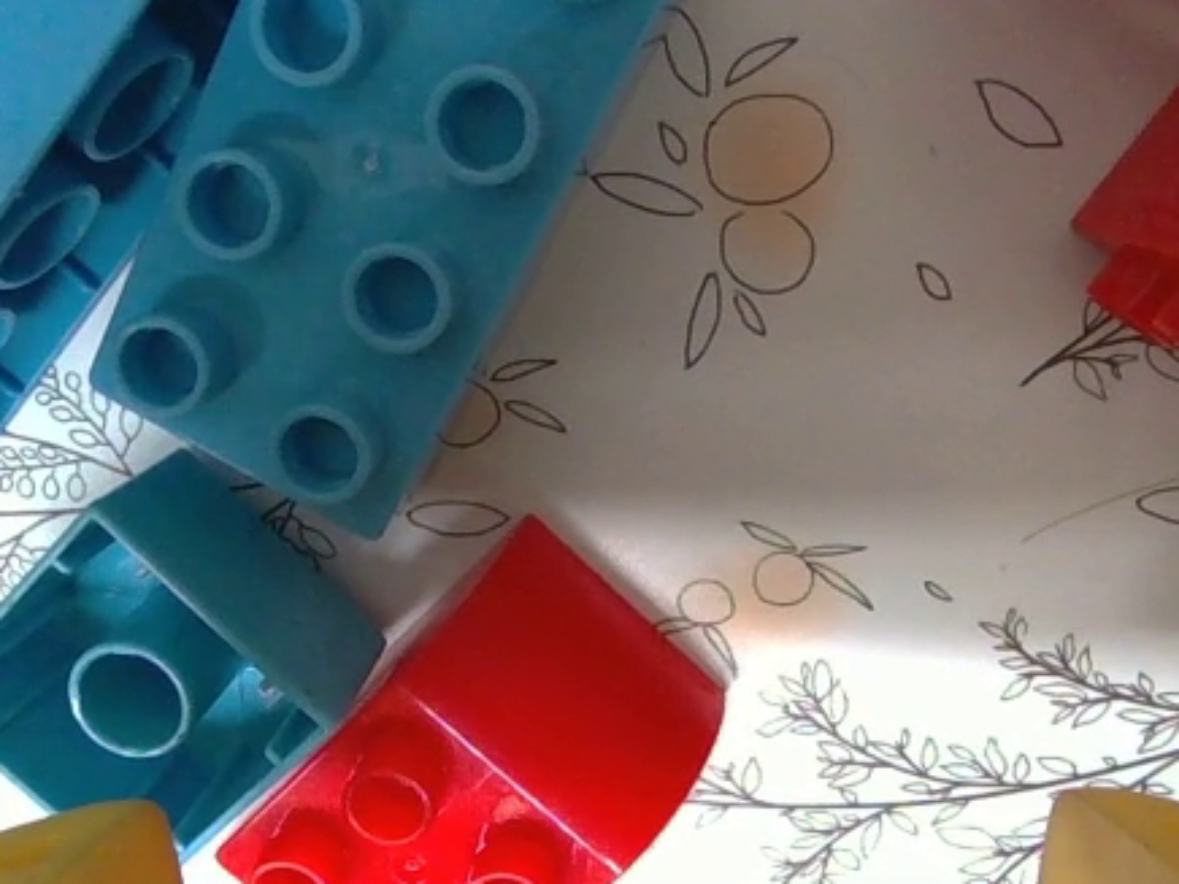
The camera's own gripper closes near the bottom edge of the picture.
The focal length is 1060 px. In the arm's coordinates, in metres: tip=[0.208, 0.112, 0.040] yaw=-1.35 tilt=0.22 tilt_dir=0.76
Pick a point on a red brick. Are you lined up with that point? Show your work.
Red brick: at (477, 806)
Going straight down, the gripper lands at: (626, 745)
Offset right in the picture ≈ -0.016 m
Offset up in the picture ≈ -0.006 m
Picture right, in the arm's axes = (cos(yaw), sin(yaw)) = (cos(-1.35), sin(-1.35)) = (0.219, -0.976)
Picture up, in the arm's axes = (-sin(yaw), cos(yaw)) = (0.976, 0.219)
Move = offset right × picture right + offset up × picture up = -0.016 × (0.219, -0.976) + (-0.006) × (0.976, 0.219) = (-0.009, 0.014) m
New position = tip + move = (0.208, 0.112) + (-0.009, 0.014) = (0.199, 0.126) m
Length of the move = √((-0.009)² + 0.014²) = 0.017 m
Lined up (within 0.02 m)? 0.017 < 0.02, so yes
